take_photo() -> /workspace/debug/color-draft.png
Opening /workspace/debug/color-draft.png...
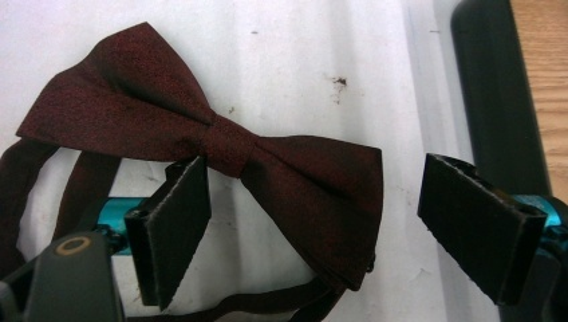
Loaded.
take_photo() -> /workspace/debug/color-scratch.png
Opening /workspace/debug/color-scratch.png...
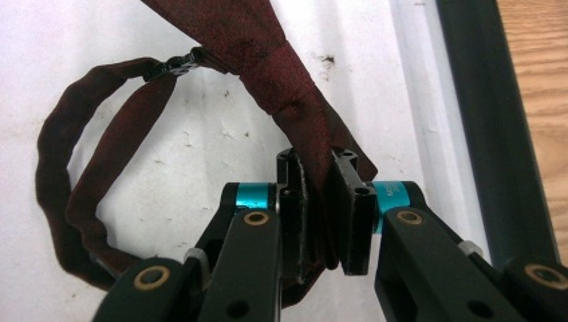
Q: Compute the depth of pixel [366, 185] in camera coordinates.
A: 3.2 inches or so.
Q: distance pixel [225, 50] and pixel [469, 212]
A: They're about 5.0 inches apart.
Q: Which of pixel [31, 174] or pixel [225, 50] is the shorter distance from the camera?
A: Pretty sure it's pixel [225, 50].
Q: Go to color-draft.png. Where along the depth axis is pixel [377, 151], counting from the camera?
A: Estimated at 4.6 inches.
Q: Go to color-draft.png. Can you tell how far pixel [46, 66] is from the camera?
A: The camera is 4.5 inches from pixel [46, 66].
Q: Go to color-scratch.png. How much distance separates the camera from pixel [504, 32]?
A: Depth: 4.4 inches.
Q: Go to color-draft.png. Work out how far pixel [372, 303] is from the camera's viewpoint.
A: Close to 4.6 inches.
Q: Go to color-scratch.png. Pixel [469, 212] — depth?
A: Estimated at 5.2 inches.
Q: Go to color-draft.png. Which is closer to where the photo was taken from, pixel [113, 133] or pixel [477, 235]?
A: Pixel [477, 235] is closer.
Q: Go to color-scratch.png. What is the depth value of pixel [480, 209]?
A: It's 5.2 inches away.
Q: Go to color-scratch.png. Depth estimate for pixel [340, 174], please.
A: I'd say 3.3 inches.
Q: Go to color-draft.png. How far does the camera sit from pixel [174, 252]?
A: Around 2.8 inches.
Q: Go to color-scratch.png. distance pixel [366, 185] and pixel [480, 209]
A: Approximately 3.4 inches.
